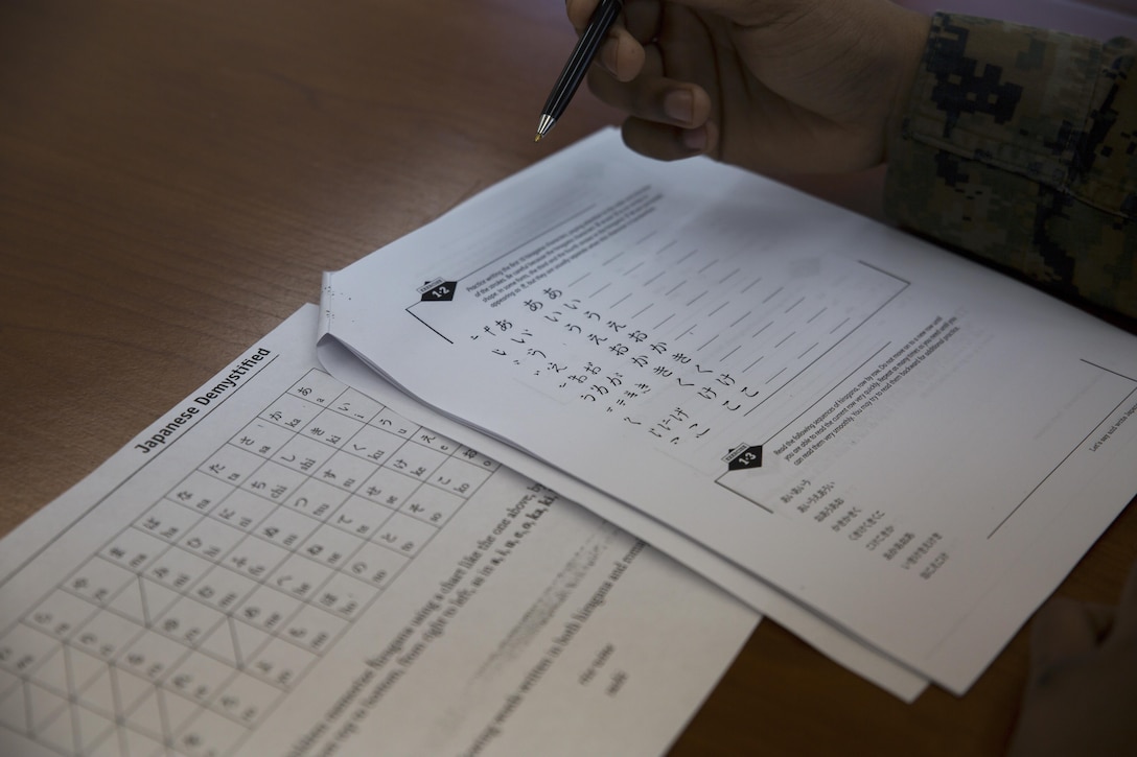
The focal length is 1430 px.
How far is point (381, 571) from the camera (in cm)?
51.9
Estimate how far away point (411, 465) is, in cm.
55.9
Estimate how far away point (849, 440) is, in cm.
57.0
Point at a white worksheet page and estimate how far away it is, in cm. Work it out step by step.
Position in the image: (649, 533)
Opposite edges: (318, 350), (922, 691)
Size in the image = √((922 − 318)² + (691 − 350)²) = 694 px
Actual size ≈ 25.5 cm
Distance from the camera = focal length × actual size ÷ size in the image = 1430 × 25.5 ÷ 694 = 52.5 cm
